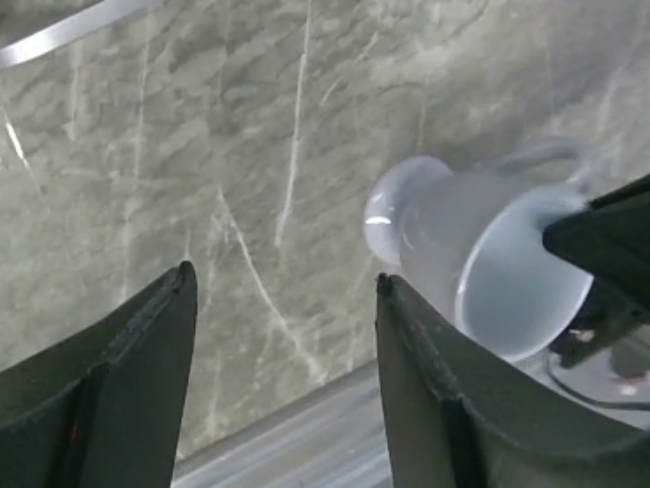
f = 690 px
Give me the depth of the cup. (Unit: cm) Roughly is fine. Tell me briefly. 31 cm.
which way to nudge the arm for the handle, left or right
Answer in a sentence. The answer is right.
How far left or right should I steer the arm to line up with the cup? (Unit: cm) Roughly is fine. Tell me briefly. Maybe 7 cm to the right.
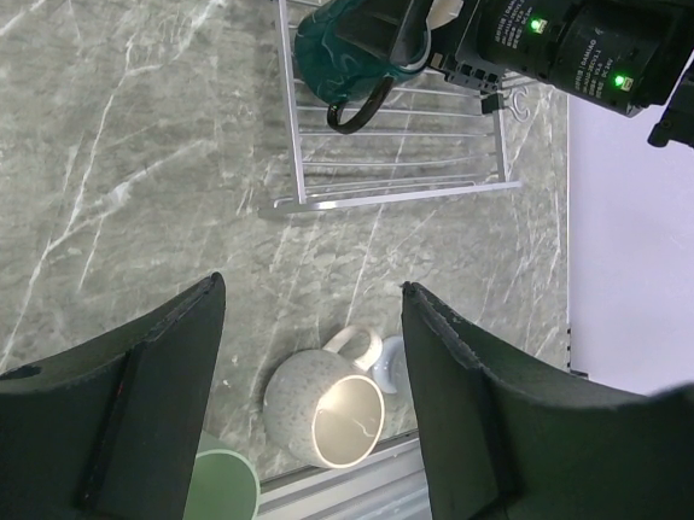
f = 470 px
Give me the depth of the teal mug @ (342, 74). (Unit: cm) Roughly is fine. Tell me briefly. 38 cm.
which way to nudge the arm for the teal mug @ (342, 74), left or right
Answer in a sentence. The answer is right.
